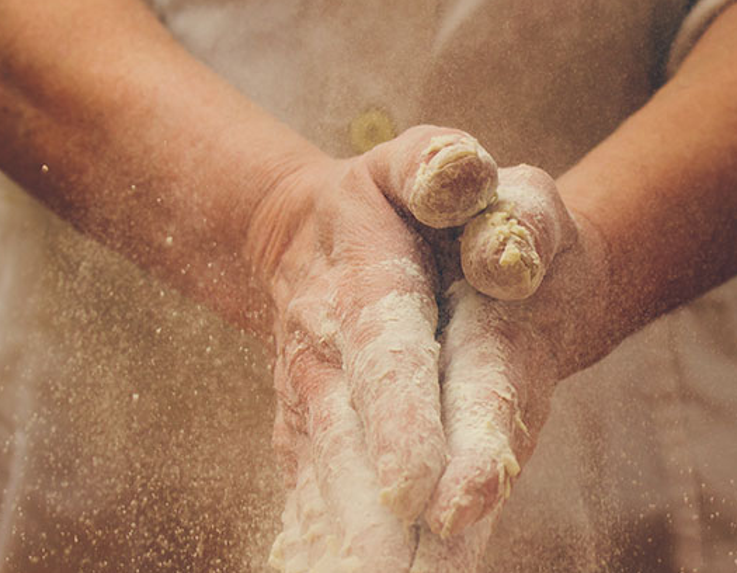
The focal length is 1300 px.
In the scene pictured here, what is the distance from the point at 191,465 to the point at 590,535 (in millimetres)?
175

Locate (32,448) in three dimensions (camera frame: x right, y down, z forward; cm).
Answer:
(-18, 9, 71)

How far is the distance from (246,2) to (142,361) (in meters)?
0.21

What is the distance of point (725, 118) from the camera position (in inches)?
24.7

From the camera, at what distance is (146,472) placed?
58 cm

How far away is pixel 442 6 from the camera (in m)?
0.56

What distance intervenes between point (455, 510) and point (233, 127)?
0.25 m

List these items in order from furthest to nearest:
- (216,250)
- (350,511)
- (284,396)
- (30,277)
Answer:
(30,277) → (216,250) → (284,396) → (350,511)

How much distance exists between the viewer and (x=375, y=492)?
41 centimetres

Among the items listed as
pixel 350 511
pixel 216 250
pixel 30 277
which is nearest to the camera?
pixel 350 511

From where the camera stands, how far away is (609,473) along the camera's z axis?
61 centimetres

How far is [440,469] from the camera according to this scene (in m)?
0.40

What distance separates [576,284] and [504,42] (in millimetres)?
113

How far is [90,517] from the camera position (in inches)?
26.0

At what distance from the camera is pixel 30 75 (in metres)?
0.68

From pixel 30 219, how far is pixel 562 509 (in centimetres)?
42

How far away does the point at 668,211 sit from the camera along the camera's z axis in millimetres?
587

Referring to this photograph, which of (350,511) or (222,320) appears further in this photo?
(222,320)

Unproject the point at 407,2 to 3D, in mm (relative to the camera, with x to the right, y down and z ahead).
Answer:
(17, -126, 572)

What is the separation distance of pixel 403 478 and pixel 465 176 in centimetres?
10

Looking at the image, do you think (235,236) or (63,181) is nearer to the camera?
(235,236)

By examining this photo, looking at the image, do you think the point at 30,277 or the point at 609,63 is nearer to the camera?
the point at 609,63

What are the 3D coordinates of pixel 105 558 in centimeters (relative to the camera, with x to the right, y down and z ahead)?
(-13, 13, 64)
